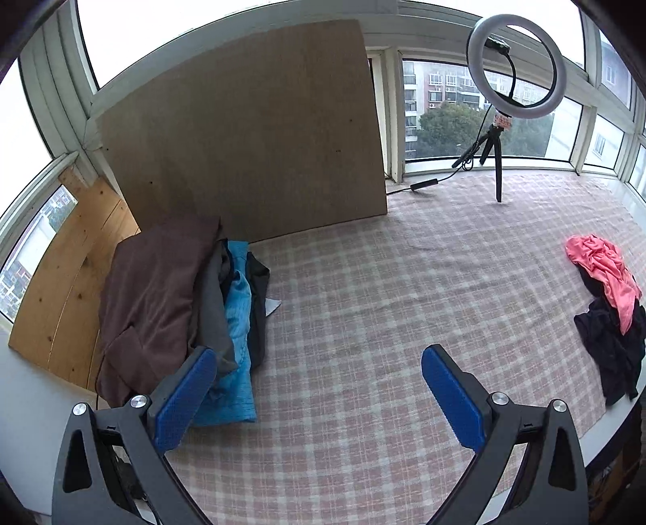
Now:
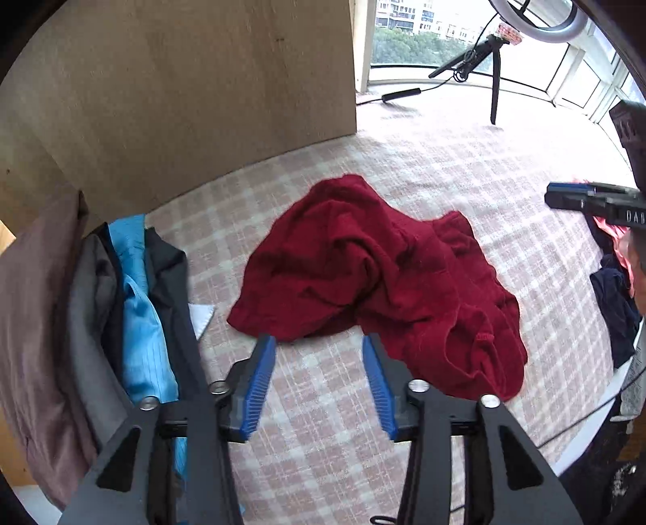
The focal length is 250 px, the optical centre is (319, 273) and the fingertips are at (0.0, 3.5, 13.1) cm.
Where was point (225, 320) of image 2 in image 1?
[286, 309]
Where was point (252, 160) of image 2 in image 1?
[318, 225]
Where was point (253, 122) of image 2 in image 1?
[321, 201]
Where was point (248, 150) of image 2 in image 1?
[315, 218]
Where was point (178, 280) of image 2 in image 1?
[262, 283]
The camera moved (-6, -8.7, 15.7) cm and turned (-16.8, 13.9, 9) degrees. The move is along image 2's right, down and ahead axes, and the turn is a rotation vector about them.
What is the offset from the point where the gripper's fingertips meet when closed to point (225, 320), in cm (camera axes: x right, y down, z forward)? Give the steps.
In image 1: (286, 309)
Lens distortion: small
With the camera's turn undone = (286, 309) rotated by (16.8, -13.9, -9) degrees = (222, 245)
Shift in y = 245 - 320 = -75 px
Pixels from centre = 245 - 273 = -28 px
Depth = (focal length * move down - pixels from centre * move ahead) / shift = (250 * (-8.7) - (-28) * 15.7) / (-75) = (-2175 - (-439.6)) / (-75) = -1735.4 / (-75) = 23.1 cm
Right of the camera ~ -9.3 cm
Down from the camera ~ 4.6 cm
Offset = (right, down, depth) - fingertips = (-9.3, 4.6, 23.1) - (0.0, 3.5, 13.1) = (-9.3, 1.1, 10.0) cm
If I closed now, would that point be between the fingertips? no
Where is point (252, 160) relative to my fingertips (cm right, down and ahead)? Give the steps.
In image 1: (318, 225)
Lens distortion: too large to triangulate
Depth ~ 28.5 cm
Right of the camera ~ -8.5 cm
Down from the camera ~ -14.3 cm
Offset = (right, down, depth) - fingertips = (-8.5, -14.3, 28.5) - (0.0, 3.5, 13.1) = (-8.5, -17.8, 15.4) cm
If I closed now, would that point be between the fingertips? no
